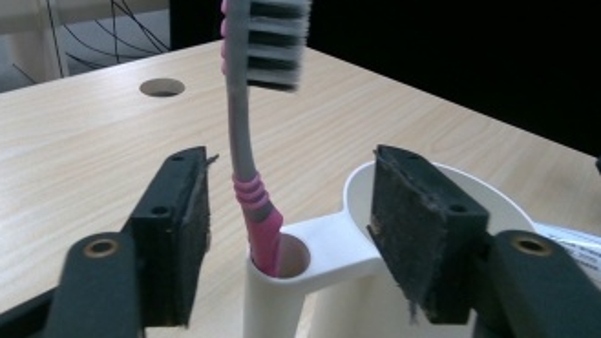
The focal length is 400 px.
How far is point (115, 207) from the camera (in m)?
0.280
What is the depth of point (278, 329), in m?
0.138
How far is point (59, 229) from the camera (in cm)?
25.8
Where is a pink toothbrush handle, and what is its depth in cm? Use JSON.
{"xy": [251, 194], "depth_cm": 9.6}
